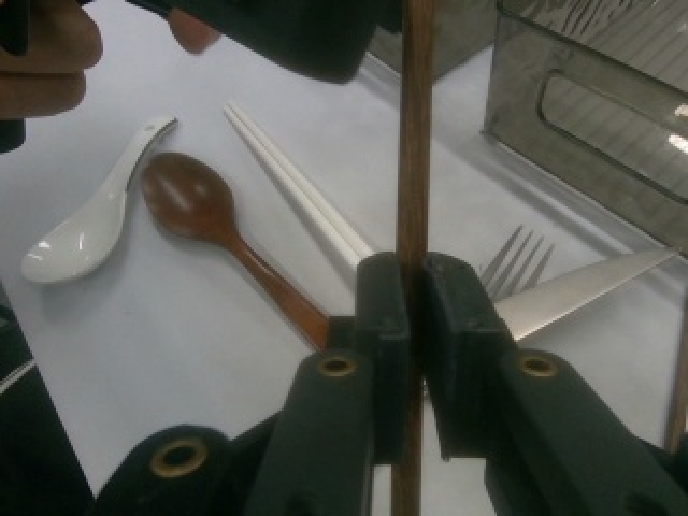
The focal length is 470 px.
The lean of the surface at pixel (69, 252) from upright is 78 degrees.
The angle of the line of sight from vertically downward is 32 degrees.
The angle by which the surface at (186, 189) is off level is 11 degrees.
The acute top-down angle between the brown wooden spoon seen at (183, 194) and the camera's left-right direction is 41 degrees.
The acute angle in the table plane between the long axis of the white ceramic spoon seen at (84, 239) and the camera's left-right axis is 68 degrees.
